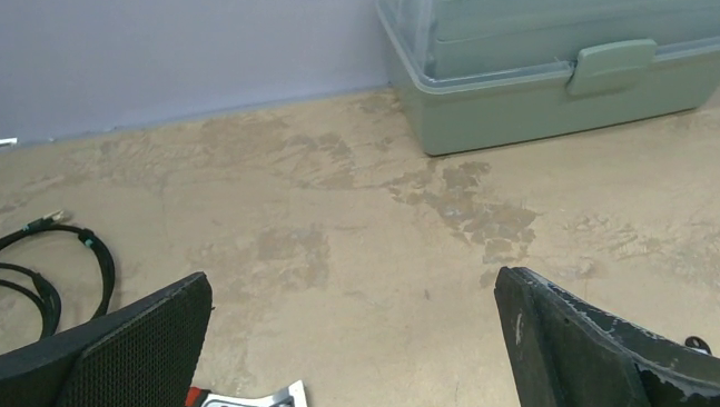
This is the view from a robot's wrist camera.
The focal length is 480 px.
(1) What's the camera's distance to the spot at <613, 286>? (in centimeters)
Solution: 44.7 cm, roughly.
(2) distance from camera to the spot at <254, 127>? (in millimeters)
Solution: I'd say 633 mm.
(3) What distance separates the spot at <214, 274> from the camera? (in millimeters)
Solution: 482 mm, roughly.
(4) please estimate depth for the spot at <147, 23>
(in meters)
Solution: Roughly 0.579 m from the viewpoint.
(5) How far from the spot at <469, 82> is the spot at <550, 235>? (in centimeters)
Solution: It's about 18.0 cm.
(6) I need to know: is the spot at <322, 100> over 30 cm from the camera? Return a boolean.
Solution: true
